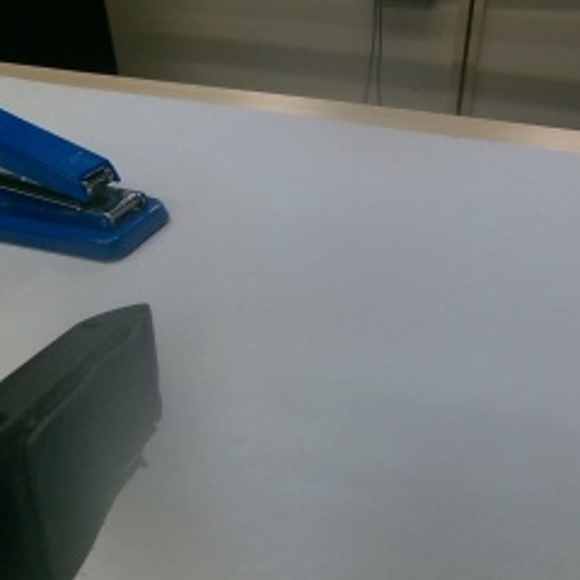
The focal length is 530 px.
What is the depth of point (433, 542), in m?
0.148
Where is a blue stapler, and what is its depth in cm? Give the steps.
Pixel: (22, 192)
Opposite edges: (19, 242), (41, 128)
Apparent span = √((41 - 19)² + (242 - 128)²) = 116 px
Real span ≈ 5.8 cm
Distance = focal length · real span / apparent span = 530 · 5.8 / 116 = 26.5 cm
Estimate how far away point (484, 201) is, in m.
0.300
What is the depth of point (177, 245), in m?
0.266
